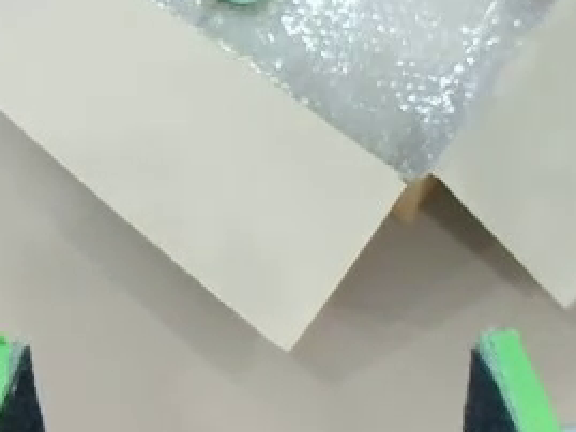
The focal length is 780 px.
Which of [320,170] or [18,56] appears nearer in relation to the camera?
[320,170]

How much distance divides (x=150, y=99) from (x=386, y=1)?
0.20 metres

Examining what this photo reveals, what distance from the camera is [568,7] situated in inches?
18.04

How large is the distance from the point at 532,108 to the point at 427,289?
0.14 metres

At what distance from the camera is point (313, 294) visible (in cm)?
45.5

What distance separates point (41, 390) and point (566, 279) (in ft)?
1.16

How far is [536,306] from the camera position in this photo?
506mm

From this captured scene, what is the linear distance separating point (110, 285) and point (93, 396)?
3.10 inches

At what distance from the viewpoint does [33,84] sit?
0.52m

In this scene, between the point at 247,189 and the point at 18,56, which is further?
the point at 18,56

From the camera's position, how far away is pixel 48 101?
20.18 inches

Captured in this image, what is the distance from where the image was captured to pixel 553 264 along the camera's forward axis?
0.45m

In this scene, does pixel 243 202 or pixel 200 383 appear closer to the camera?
pixel 243 202

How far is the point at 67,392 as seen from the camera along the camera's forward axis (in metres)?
0.51

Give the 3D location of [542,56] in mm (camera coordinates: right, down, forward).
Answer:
(157, -95, 452)

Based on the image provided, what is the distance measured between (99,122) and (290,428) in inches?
9.32

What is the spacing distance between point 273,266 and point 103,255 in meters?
0.14

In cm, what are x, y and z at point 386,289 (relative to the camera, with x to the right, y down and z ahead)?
(6.6, 5.0, 51.8)

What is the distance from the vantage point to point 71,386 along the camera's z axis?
512 millimetres

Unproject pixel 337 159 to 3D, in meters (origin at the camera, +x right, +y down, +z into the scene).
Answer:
(0.028, -0.032, 0.444)

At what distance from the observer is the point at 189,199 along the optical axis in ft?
1.57
